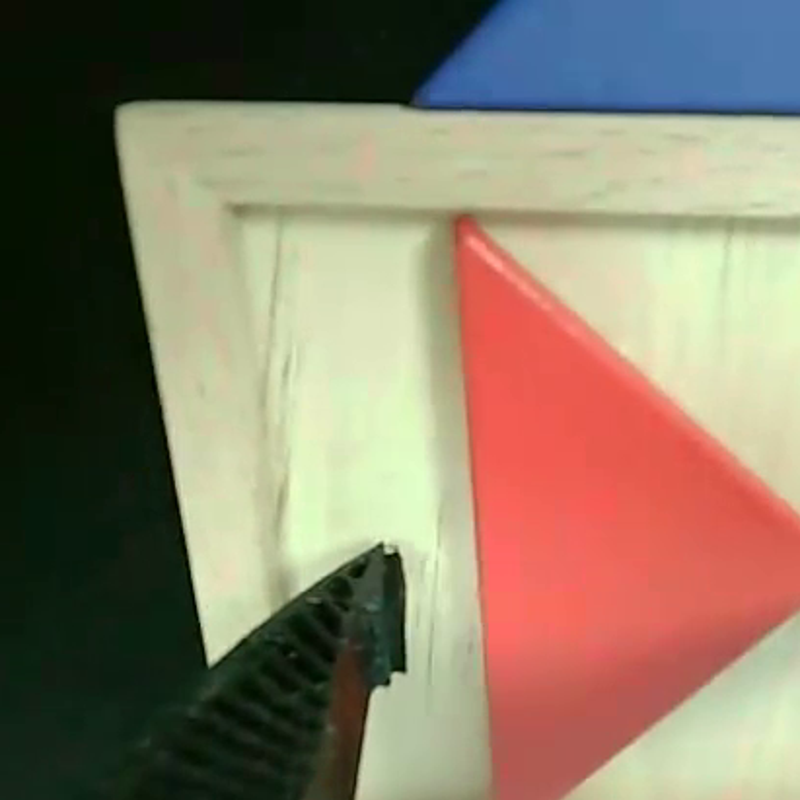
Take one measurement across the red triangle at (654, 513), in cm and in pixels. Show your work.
Real span ≈ 4.4 cm
Edges: (475, 526), (788, 504)
Span in pixels = √((788 - 475)² + (526 - 504)²) = 314 px
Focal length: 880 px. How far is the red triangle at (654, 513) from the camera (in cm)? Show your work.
Depth = focal length × real span / span in pixels = 880 × 4.4 / 314 = 12.3 cm
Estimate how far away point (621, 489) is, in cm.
12.2
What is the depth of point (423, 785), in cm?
15.0
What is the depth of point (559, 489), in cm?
12.1
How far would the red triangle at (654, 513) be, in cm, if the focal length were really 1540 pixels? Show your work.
Depth = focal length × real span / span in pixels = 1540 × 4.4 / 314 = 21.6 cm
